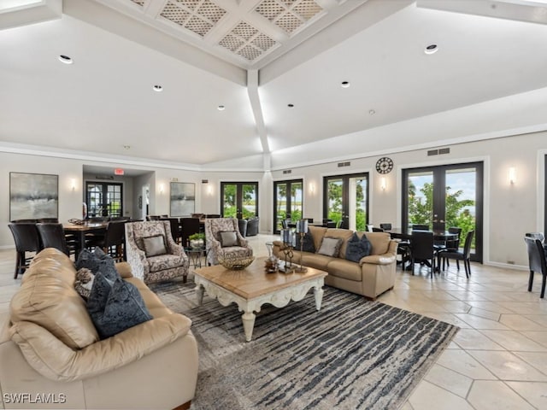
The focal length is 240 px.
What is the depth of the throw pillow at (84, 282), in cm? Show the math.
Edge pixels: (88, 269), (81, 296)
Physical span ≈ 21.6 cm
Span in the image = sqrt((88 - 81)^2 + (296 - 269)^2) = 28 px
Distance = focal length * physical span / span in the image = 240 * 21.6 / 28 = 185.1 cm
